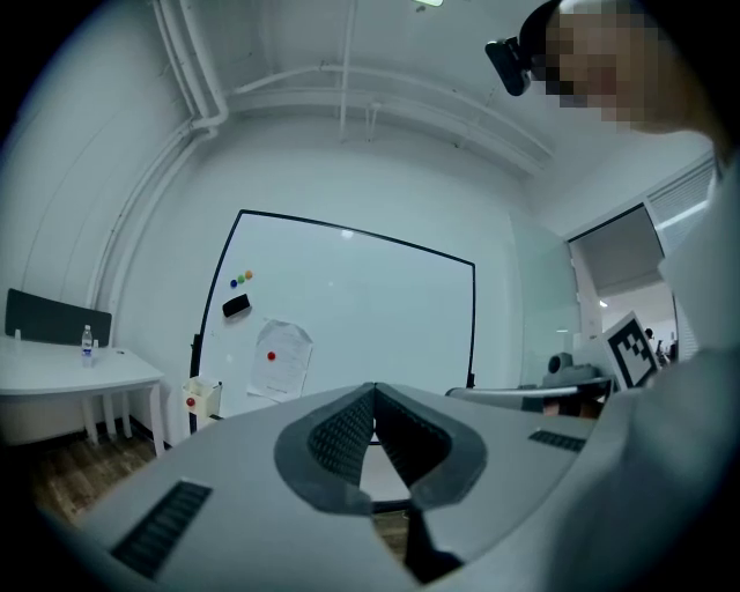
The surface at (248, 183) and the sheet located at (279, 362): which one is nearer to the camera? sheet located at (279, 362)
depth check: the surface at (379, 333) beyond the surface at (302, 141)? Yes or no? no
I'd like the distance from the camera to the surface at (298, 237). Give it in mm. 671
What's the distance between the surface at (248, 183) and the sheet located at (279, 362)? Give it in mm. 1397
What's the range from the camera to the surface at (444, 229)? Give it in mm. 1222
Less than 500 mm between the lens and the surface at (394, 235)? Yes or no? no
How far is the surface at (246, 371) from where the picture was taken? Give it in mm. 537
